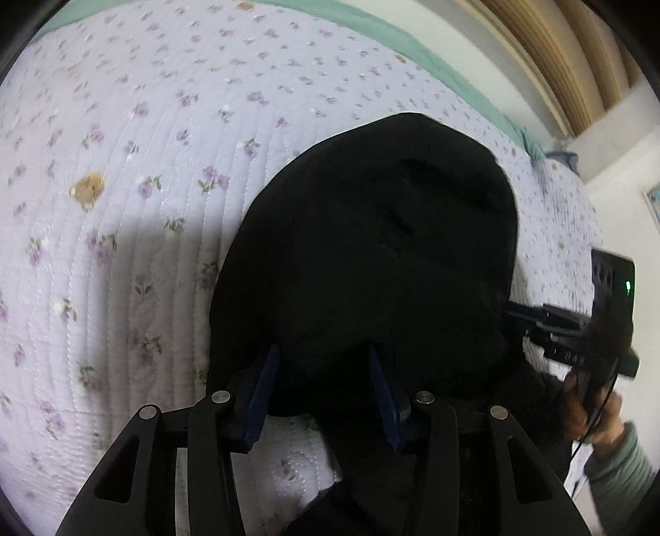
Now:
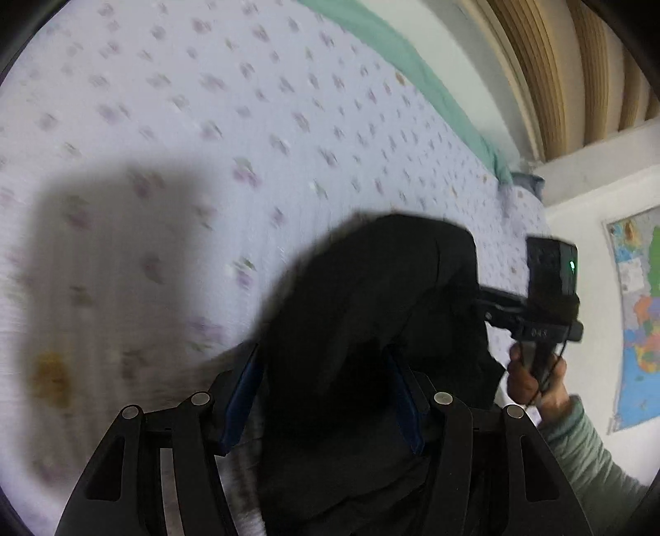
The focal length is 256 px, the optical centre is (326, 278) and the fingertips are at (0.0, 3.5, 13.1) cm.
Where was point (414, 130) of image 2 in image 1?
[425, 100]
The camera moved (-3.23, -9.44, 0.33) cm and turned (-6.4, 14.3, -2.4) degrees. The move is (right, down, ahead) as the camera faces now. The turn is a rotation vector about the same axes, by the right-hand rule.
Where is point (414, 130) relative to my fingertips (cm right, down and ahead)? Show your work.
In image 1: (425, 100)
Lens distortion: too large to triangulate
Estimated depth ≈ 25.4 cm
Right of the camera ≈ 10.5 cm
Down from the camera ≈ -17.6 cm
Offset = (right, down, depth) - fingertips = (10.5, -17.6, 25.4) - (0.0, 3.5, 13.1) = (10.5, -21.1, 12.3) cm
Would the fingertips close on that exact spot? no
